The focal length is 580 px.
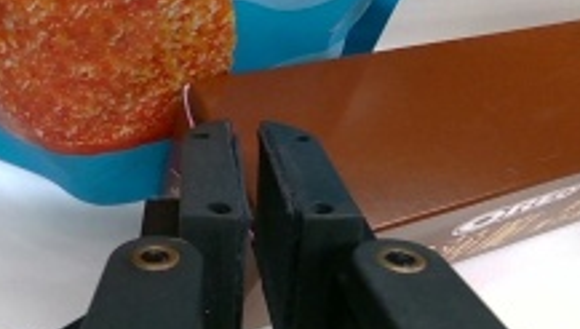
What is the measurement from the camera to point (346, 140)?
0.126m

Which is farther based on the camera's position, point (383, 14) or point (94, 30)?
point (383, 14)

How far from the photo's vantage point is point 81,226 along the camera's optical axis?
162 mm

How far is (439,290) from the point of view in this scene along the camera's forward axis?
0.218ft

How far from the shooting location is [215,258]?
79 millimetres

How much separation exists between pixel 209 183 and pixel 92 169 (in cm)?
7.8

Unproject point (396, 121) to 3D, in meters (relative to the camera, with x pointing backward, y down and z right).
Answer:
(-0.135, -0.010, 0.023)

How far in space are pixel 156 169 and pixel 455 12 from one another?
0.457 feet

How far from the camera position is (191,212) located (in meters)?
0.078

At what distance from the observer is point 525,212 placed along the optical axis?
6.65 inches

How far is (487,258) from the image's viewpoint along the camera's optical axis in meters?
0.202

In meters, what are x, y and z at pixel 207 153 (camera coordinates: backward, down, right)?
(-0.096, -0.002, -0.014)

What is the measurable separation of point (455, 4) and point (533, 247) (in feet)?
0.310

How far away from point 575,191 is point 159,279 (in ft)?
0.460

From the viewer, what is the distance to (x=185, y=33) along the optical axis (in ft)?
0.410

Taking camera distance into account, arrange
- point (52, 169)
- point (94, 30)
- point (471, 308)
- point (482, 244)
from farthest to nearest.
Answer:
point (482, 244) → point (52, 169) → point (94, 30) → point (471, 308)

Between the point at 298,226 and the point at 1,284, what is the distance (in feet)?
0.342

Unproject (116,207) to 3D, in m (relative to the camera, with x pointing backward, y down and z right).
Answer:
(-0.170, 0.013, -0.053)

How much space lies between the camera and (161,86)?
0.136 metres

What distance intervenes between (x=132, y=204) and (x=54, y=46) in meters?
0.064

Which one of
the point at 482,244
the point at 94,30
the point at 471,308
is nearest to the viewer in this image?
the point at 471,308

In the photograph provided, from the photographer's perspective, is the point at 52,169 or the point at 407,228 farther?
the point at 52,169

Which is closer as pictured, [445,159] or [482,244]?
[445,159]
